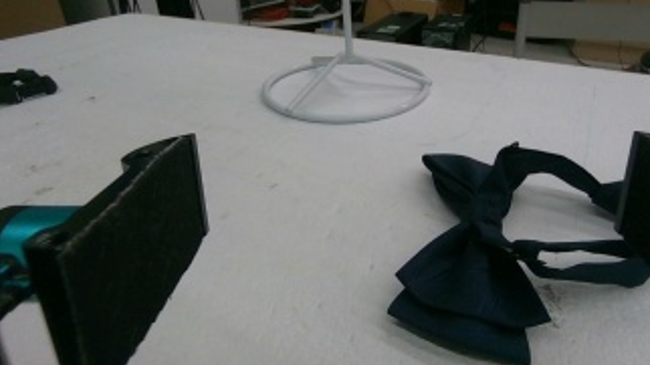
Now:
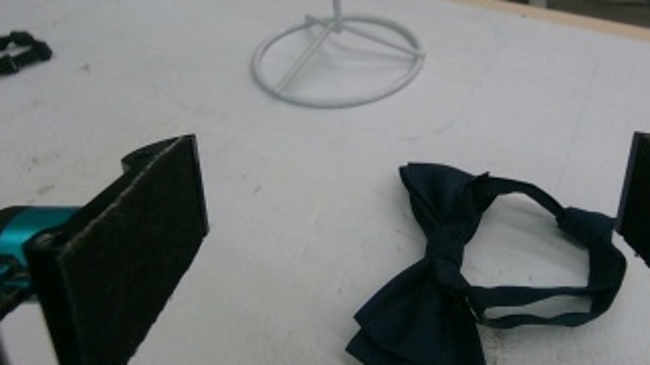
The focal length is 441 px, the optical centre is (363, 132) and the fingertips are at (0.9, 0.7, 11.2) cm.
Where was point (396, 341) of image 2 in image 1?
[446, 298]
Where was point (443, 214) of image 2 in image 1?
[475, 185]
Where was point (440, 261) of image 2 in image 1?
[480, 223]
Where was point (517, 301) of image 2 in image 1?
[571, 247]
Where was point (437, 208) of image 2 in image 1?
[468, 181]
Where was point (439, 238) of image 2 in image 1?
[475, 207]
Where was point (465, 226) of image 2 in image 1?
[500, 198]
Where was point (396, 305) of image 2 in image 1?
[439, 268]
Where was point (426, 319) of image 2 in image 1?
[475, 275]
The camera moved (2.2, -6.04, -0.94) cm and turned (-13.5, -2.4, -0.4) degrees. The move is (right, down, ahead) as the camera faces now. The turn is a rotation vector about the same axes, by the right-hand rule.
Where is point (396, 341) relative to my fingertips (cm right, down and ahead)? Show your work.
Match in image 1: (446, 298)
Lens distortion: small
Without the rotation = (446, 298) rotated by (13.5, 2.4, 0.4) degrees = (459, 189)
Parallax in y = 189 − 341 = -152 px
Pixels from centre = 189 − 132 = 57 px
Depth = (focal length × move down − pixels from centre × move ahead) / parallax = (441 × (-6.04) − 57 × (-0.94)) / (-152) = (-2663.64 − (-53.58)) / (-152) = -2610.06 / (-152) = 17.2 cm
Right of the camera = (x − centre x) × depth / focal length = (396 − 363) × 17.2 / 441 = 1.3 cm
Down from the camera = (y − centre y) × depth / focal length = (341 − 132) × 17.2 / 441 = 8.2 cm
Offset = (right, down, depth) − fingertips = (1.3, 8.2, 17.2) − (0.9, 0.7, 11.2) = (0.4, 7.5, 6.0) cm
If I closed now, would that point be between the fingertips? no
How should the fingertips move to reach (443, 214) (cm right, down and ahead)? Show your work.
Match in image 1: (475, 185)
Lens distortion: small
Without the rotation = (475, 185) rotated by (13.5, 2.4, 0.4) degrees = (495, 81)
Parallax in y = 81 − 214 = -133 px
Pixels from centre = 81 − 132 = -51 px
Depth = (focal length × move down − pixels from centre × move ahead) / parallax = (441 × (-6.04) − (-51) × (-0.94)) / (-133) = (-2663.64 − 47.94) / (-133) = -2711.58 / (-133) = 20.4 cm
Right of the camera = (x − centre x) × depth / focal length = (443 − 363) × 20.4 / 441 = 3.7 cm
Down from the camera = (y − centre y) × depth / focal length = (214 − 132) × 20.4 / 441 = 3.8 cm
Offset = (right, down, depth) − fingertips = (3.7, 3.8, 20.4) − (0.9, 0.7, 11.2) = (2.8, 3.1, 9.2) cm
If I closed now, would that point be between the fingertips? no
